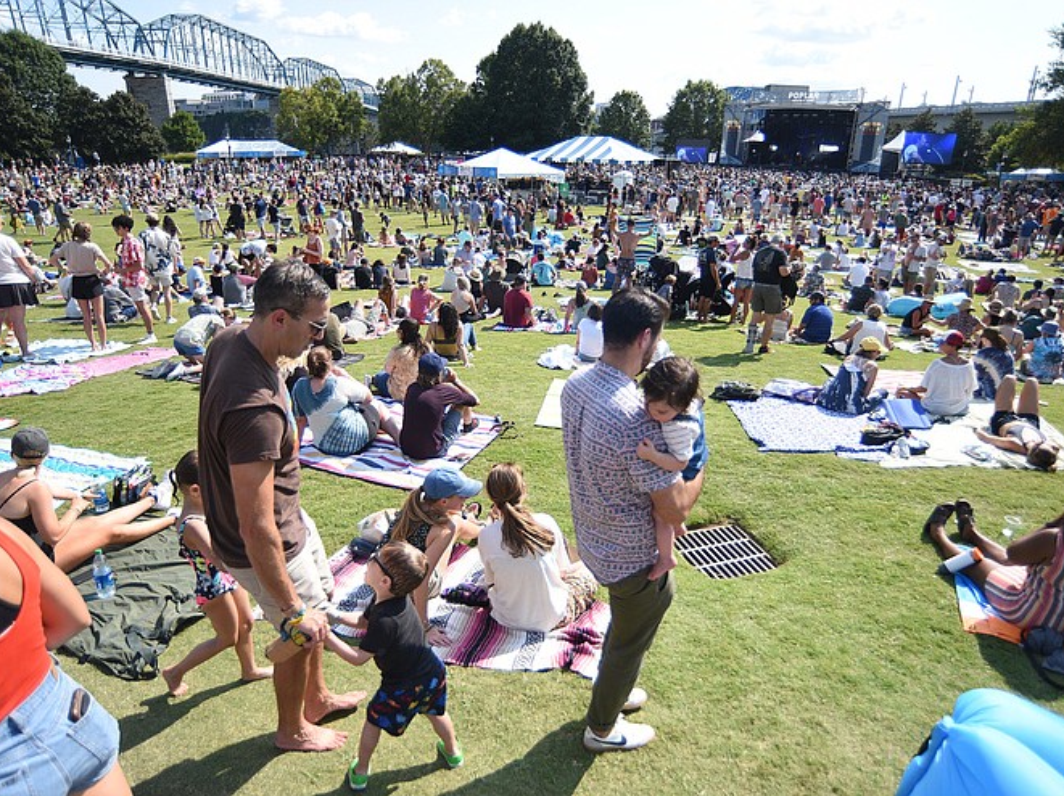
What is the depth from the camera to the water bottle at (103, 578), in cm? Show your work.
Opposite edges: (98, 549), (108, 600)
True span parallel to the image plane ≈ 36.1 cm
Span in pixels = √((108 − 98)² + (600 − 549)²) = 52 px
Focal length ≈ 640 px
Depth = focal length × true span / span in pixels = 640 × 36.1 / 52 = 444.3 cm
